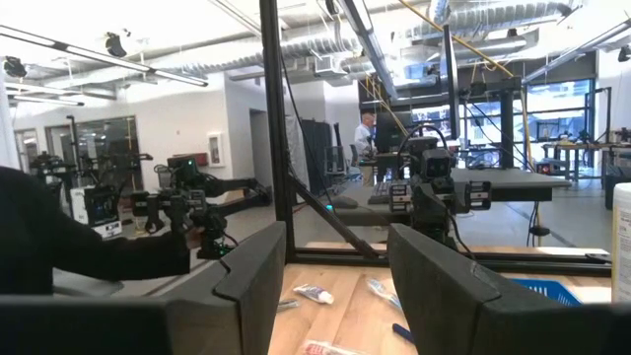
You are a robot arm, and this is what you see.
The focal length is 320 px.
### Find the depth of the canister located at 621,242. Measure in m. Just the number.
0.46

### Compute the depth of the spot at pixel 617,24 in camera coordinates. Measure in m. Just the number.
4.09

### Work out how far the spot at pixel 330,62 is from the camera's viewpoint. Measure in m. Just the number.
4.77

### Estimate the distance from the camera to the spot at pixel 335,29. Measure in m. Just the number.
4.27

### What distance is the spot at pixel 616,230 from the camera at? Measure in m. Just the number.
0.46

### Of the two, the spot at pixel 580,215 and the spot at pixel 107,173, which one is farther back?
spot at pixel 107,173

